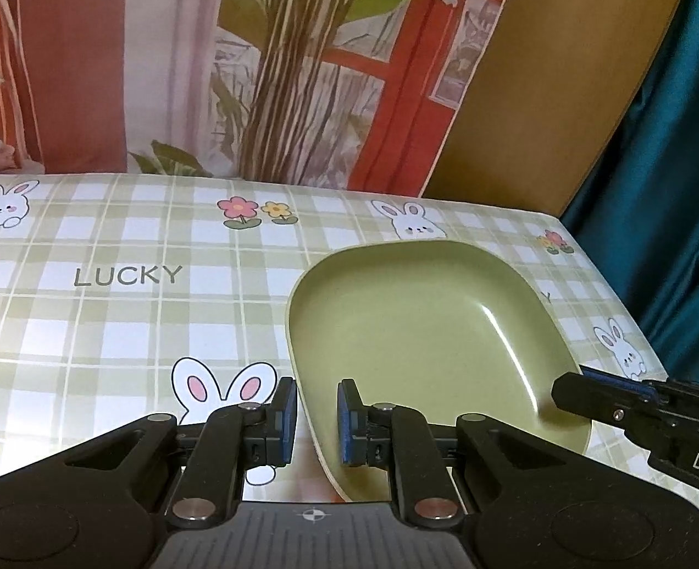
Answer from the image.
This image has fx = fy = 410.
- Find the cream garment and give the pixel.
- No cream garment in view, so I can't say.
